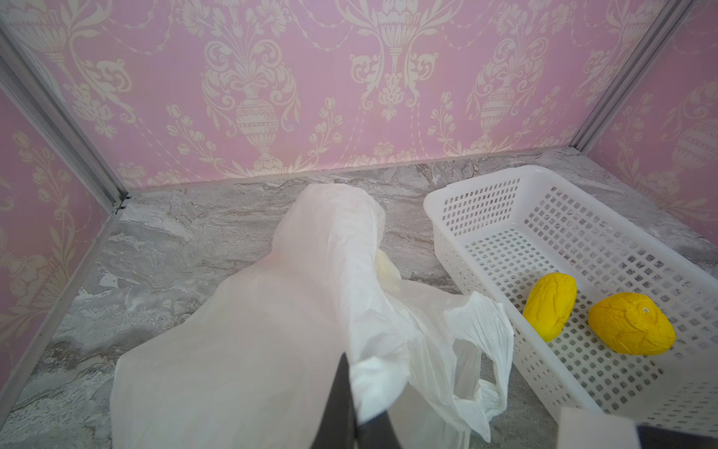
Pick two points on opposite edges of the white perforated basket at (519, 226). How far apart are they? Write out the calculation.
True size ≈ 25.9 cm
Edge pixels: (528, 382), (633, 224)
Size in the image = sqrt((633 - 528)^2 + (382 - 224)^2) = 190 px
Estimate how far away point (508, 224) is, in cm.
48.7
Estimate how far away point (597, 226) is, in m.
0.384
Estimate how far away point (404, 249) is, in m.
0.451
